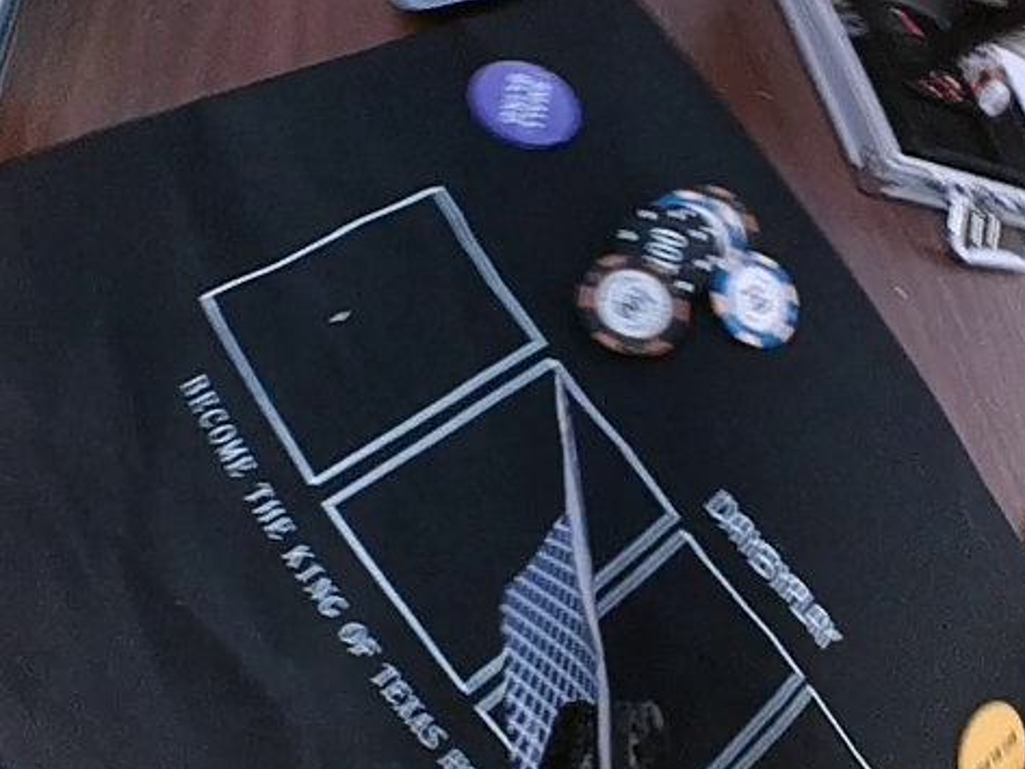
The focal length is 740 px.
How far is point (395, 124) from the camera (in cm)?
26.8
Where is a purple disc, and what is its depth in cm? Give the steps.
Location: (525, 105)
Opposite edges: (471, 78), (578, 131)
Size in pixels = sqrt((578 - 471)^2 + (131 - 78)^2) = 119 px
True size ≈ 5.0 cm
Depth = focal length * true size / size in pixels = 740 * 5.0 / 119 = 31.1 cm
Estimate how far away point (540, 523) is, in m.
0.231
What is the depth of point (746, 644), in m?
0.240
